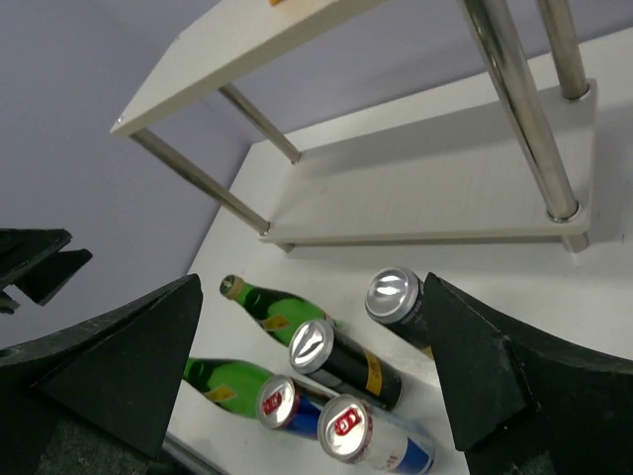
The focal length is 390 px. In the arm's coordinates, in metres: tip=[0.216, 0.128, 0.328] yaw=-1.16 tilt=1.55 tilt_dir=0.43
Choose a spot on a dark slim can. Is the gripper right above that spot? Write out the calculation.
Dark slim can: pixel (323, 355)
Spot straight below the gripper: (541, 432)
Offset right in the picture ~ -0.136 m
Offset up in the picture ~ 0.058 m
Picture right, in the arm's axes = (cos(yaw), sin(yaw)) = (cos(-1.16), sin(-1.16)) = (0.399, -0.917)
Picture up, in the arm's axes = (-sin(yaw), cos(yaw)) = (0.917, 0.399)
Move = offset right * picture right + offset up * picture up = -0.136 * (0.399, -0.917) + 0.058 * (0.917, 0.399) = (-0.001, 0.148) m
New position = tip + move = (0.216, 0.128) + (-0.001, 0.148) = (0.215, 0.276) m
Length of the move = sqrt((-0.001)**2 + 0.148**2) = 0.148 m
Lined up (within 0.02 m)? 0.148 >= 0.02, so no
